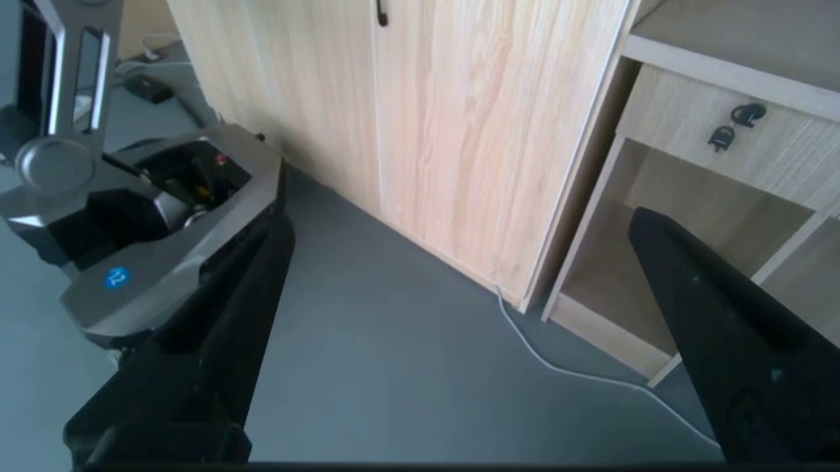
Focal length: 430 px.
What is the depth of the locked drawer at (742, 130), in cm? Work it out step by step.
Real span ≈ 10.0 cm
Endpoints: (726, 175), (754, 100)
Apparent span = √((754 - 726)² + (175 - 100)²) = 80 px
Distance from the camera = focal length · real span / apparent span = 430 · 10.0 / 80 = 53.8 cm
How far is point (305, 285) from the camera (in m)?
1.05
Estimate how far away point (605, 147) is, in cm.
71.8
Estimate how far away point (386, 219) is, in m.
1.11
